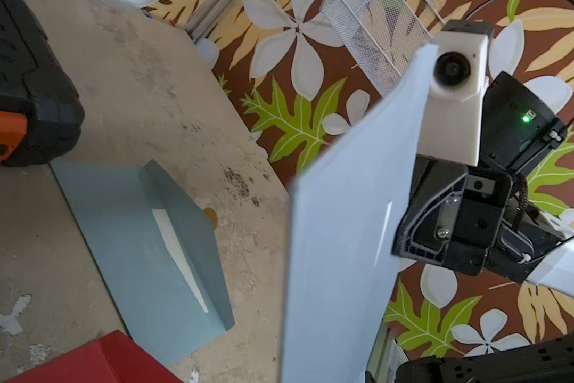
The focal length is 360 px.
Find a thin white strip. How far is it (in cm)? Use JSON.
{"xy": [161, 217], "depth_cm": 43.3}
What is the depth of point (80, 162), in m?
0.381
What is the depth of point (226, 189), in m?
0.582
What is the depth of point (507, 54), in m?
0.630
